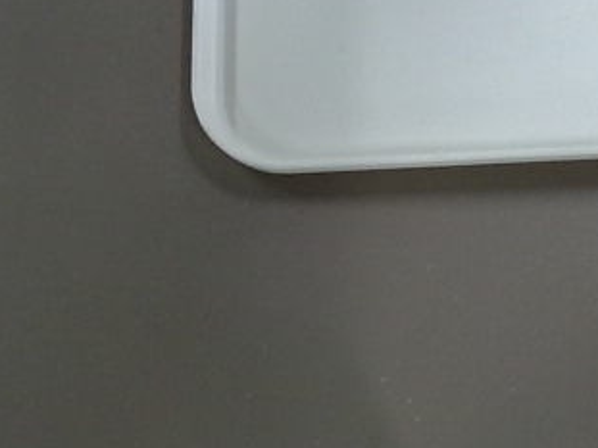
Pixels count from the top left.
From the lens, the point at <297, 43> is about 34.1cm away.
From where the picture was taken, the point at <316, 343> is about 30.8cm away.
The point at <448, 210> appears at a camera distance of 31.8cm.
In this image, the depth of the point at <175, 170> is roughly 33.0cm.
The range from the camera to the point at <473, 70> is 33.2cm.
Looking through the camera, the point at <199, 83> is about 33.3cm away.
